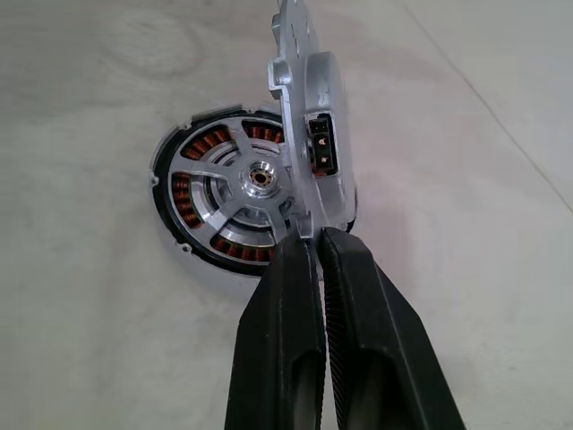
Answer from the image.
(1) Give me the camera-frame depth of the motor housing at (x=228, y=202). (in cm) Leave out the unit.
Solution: 15.3
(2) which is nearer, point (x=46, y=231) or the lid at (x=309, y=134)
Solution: lid at (x=309, y=134)
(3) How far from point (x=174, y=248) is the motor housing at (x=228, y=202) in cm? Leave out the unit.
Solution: 3.7
